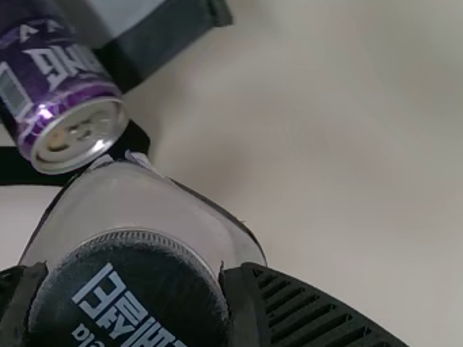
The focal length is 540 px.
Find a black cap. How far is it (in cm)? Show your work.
Location: (128, 319)
Edges: (30, 333), (226, 333)
Size in the image = 226 − 30 = 196 px
Real size ≈ 3.6 cm
Depth = focal length × real size ÷ size in the image = 540 × 3.6 ÷ 196 = 9.9 cm
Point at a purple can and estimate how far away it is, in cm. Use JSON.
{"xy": [61, 107], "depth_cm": 24.9}
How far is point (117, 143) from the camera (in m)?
0.31
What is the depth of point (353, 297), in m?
0.32
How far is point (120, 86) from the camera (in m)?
0.30
